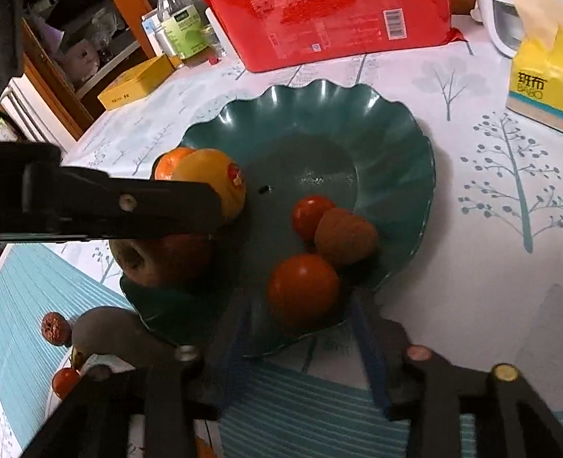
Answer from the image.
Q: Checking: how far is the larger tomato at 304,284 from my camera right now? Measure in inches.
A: Approx. 4.2 in.
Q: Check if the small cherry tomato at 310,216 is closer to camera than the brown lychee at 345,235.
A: No.
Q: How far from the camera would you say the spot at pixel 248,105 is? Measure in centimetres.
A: Approx. 27.8 cm.
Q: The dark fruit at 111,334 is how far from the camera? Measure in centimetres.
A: Approx. 16.7 cm.
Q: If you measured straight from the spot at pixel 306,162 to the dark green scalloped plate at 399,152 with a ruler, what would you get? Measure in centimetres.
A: Approx. 7.1 cm.
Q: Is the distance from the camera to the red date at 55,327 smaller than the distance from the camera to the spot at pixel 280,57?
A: Yes.
